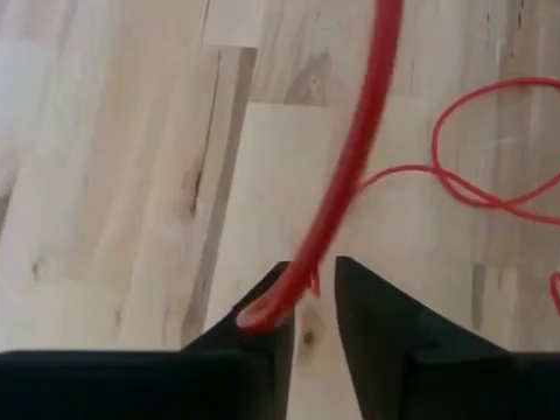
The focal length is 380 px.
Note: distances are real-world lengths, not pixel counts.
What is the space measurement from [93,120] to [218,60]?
8.0cm

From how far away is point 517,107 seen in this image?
173mm

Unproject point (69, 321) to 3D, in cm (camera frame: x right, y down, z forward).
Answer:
(-11.0, 5.8, 19.5)

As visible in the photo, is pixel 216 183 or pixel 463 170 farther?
pixel 216 183

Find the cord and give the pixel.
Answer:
[350, 175]

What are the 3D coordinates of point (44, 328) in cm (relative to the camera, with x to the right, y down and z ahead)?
(-12.5, 6.3, 19.7)

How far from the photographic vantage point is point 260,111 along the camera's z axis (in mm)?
197

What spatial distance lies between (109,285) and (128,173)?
60mm

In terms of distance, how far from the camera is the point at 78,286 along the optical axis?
198 mm

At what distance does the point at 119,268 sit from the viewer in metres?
0.195

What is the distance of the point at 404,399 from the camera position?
2.39 inches

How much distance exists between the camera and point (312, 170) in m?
0.186

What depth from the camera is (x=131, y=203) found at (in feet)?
0.659

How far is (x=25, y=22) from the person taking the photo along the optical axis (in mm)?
239

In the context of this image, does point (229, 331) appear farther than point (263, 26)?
No

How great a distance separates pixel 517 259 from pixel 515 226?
0.047ft

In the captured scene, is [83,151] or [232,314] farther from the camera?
[83,151]

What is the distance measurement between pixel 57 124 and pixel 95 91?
29 mm
